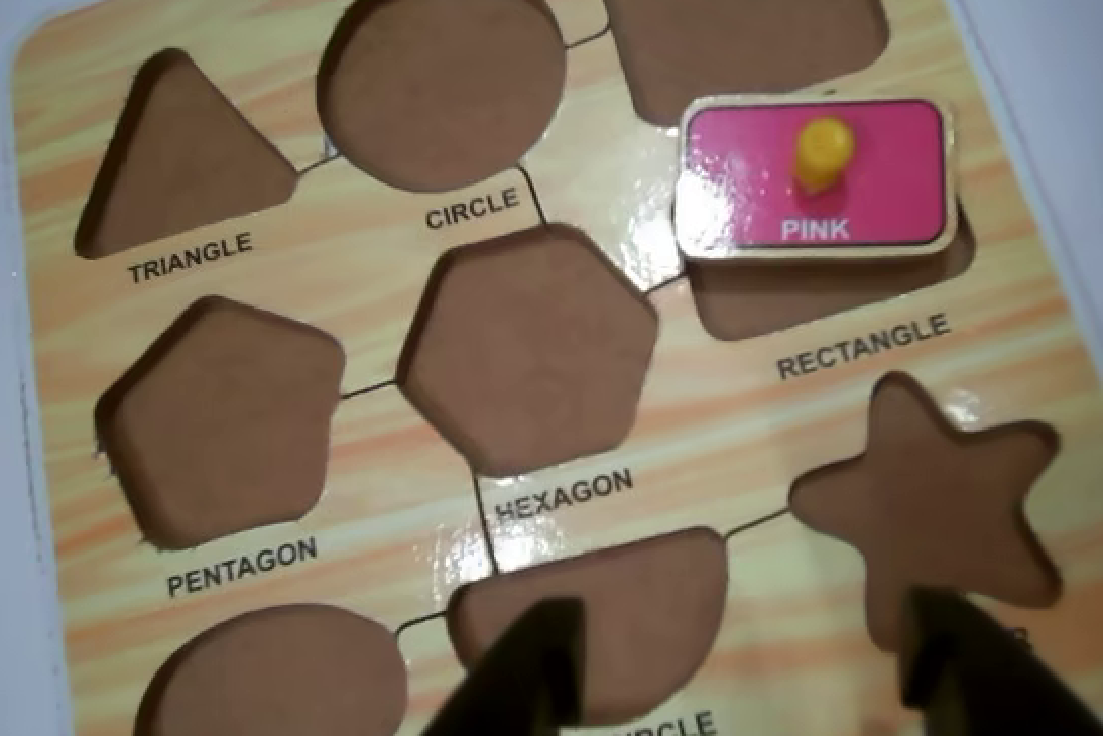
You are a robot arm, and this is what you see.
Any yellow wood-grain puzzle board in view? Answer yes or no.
yes
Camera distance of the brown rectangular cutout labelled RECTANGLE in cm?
about 43.8 centimeters
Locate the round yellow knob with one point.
(819,178)
